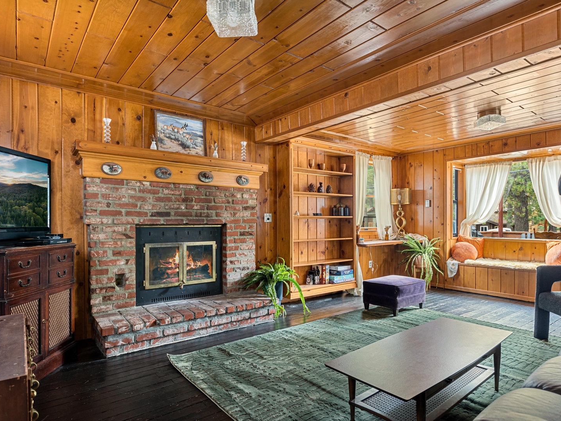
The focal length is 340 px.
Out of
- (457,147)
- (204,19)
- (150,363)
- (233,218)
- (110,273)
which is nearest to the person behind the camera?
(204,19)

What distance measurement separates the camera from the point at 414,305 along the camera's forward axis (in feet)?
14.9

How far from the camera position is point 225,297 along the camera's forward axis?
13.1 feet

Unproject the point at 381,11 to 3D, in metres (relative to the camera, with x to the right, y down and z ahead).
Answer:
(0.65, -1.28, 2.14)

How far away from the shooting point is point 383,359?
1993mm

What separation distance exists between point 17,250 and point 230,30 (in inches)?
83.7

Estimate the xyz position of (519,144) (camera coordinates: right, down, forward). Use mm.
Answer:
(3556, -983, 4942)

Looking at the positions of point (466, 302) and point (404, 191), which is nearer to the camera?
point (466, 302)

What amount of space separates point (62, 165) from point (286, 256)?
2809mm

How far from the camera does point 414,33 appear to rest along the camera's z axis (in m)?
2.39

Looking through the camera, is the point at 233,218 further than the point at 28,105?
Yes

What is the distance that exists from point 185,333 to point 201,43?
2633mm

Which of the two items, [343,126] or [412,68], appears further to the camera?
[343,126]

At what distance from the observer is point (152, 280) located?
3700 millimetres

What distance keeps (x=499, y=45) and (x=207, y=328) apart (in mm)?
3476

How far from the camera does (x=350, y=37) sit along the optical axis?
2448 millimetres

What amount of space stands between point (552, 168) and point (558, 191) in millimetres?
366

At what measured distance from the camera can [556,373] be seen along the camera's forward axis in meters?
1.53

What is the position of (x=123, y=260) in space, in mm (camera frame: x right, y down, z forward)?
(-1597, 509, 3435)

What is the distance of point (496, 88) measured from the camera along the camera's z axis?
10.1ft

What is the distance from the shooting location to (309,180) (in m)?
5.29

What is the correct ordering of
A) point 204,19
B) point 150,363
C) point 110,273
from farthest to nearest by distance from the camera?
point 110,273, point 150,363, point 204,19

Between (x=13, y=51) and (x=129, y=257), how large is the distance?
1989mm
